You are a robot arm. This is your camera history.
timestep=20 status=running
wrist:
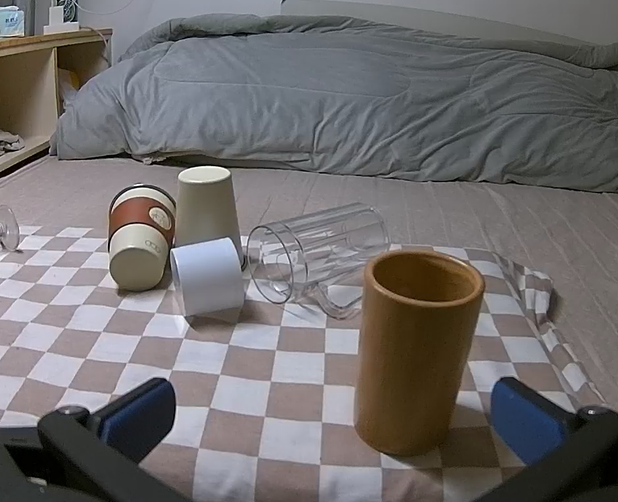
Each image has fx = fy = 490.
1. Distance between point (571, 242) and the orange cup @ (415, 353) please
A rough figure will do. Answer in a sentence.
Point (571, 242) and the orange cup @ (415, 353) are 686 mm apart.
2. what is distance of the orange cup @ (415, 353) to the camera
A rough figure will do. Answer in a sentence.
The orange cup @ (415, 353) appears at a camera distance of 261 mm.
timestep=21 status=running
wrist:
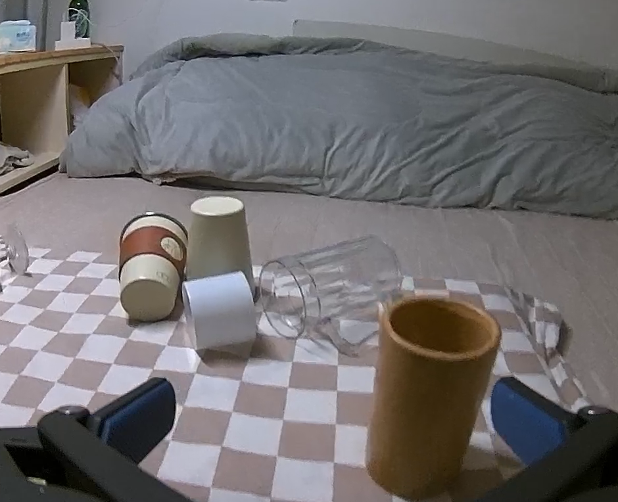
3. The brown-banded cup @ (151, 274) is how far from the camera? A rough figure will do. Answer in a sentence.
From where the picture was taken, the brown-banded cup @ (151, 274) is about 454 mm away.
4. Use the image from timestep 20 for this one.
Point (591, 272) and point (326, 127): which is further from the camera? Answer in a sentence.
Between point (326, 127) and point (591, 272), the one that lies farther from the camera is point (326, 127).
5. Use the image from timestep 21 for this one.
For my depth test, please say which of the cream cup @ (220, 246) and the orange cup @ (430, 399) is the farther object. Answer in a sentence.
Between the cream cup @ (220, 246) and the orange cup @ (430, 399), the object deeper in the scene is the cream cup.
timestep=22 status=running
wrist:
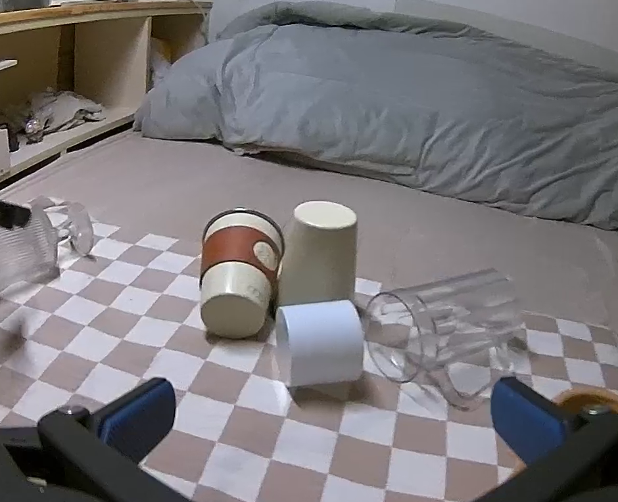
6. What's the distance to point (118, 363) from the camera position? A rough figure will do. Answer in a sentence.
Relative to the camera, point (118, 363) sits at a depth of 375 mm.
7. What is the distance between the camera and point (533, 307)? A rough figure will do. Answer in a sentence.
The distance between the lens and point (533, 307) is 648 mm.
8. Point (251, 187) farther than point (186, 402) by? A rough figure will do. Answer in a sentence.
The distance from the camera to point (251, 187) exceeds that to point (186, 402) by 574 mm.
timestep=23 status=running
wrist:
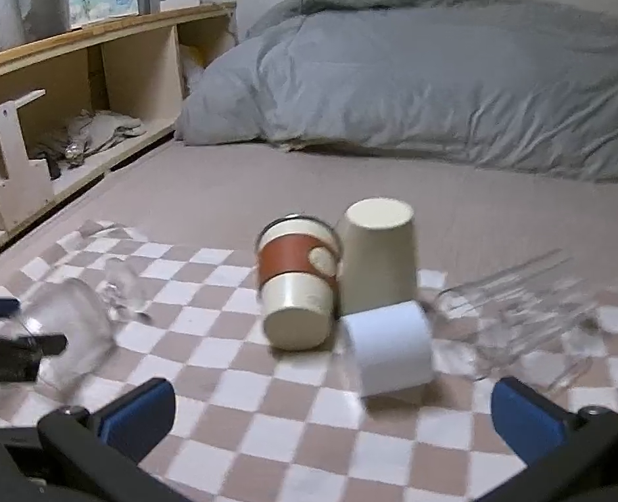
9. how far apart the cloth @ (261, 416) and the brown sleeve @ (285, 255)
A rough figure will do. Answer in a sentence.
The cloth @ (261, 416) and the brown sleeve @ (285, 255) are 139 mm apart.
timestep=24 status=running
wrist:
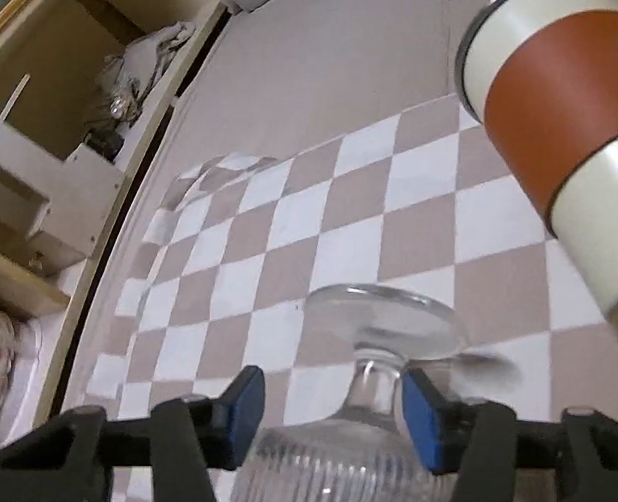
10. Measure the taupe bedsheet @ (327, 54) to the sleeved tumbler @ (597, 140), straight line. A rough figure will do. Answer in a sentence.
The taupe bedsheet @ (327, 54) and the sleeved tumbler @ (597, 140) sit about 458 mm from each other.
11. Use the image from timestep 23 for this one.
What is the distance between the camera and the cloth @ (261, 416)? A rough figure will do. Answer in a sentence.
The distance between the lens and the cloth @ (261, 416) is 351 mm.
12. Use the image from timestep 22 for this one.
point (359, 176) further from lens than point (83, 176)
yes
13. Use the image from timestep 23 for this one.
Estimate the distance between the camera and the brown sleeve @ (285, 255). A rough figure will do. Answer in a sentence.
The brown sleeve @ (285, 255) has a depth from the camera of 421 mm.
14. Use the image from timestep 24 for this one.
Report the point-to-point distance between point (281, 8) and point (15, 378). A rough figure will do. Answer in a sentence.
The direct distance between point (281, 8) and point (15, 378) works out to 648 mm.
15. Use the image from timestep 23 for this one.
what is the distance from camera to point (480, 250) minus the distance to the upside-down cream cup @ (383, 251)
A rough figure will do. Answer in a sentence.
The additional distance from the camera to point (480, 250), beyond the upside-down cream cup @ (383, 251), is 285 mm.
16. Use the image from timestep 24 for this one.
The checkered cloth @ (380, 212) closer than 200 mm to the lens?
no
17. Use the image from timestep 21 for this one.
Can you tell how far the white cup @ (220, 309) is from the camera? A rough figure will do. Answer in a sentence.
Relative to the camera, the white cup @ (220, 309) sits at a depth of 411 mm.
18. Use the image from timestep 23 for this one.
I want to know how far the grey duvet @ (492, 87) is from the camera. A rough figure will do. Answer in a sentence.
Judging by eye, the grey duvet @ (492, 87) is 936 mm from the camera.
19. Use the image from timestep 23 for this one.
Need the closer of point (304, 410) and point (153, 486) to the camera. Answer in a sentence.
Of point (153, 486) and point (304, 410), the one nearer the lens is point (153, 486).
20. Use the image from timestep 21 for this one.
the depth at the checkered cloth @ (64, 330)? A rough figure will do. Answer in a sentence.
Judging by eye, the checkered cloth @ (64, 330) is 443 mm from the camera.
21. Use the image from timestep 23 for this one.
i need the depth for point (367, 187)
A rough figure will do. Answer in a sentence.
Seen from the camera, point (367, 187) lies at a depth of 893 mm.
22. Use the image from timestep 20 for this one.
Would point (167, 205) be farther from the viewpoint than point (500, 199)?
no
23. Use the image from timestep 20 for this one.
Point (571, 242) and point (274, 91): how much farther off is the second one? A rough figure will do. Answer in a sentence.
Measured from the camera, point (274, 91) sits behind point (571, 242) by 319 mm.
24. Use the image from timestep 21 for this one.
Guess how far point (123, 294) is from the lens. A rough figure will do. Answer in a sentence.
In camera coordinates, point (123, 294) has a depth of 452 mm.
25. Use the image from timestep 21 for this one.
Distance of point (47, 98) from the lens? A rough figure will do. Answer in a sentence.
The camera sees point (47, 98) at a depth of 1157 mm.
